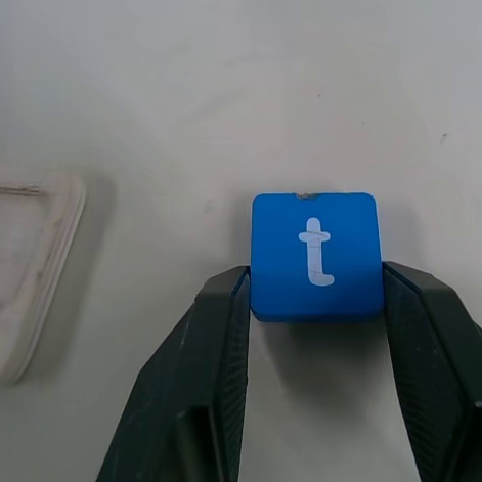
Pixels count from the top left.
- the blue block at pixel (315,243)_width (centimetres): 3.1
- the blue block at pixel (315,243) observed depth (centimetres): 10.0
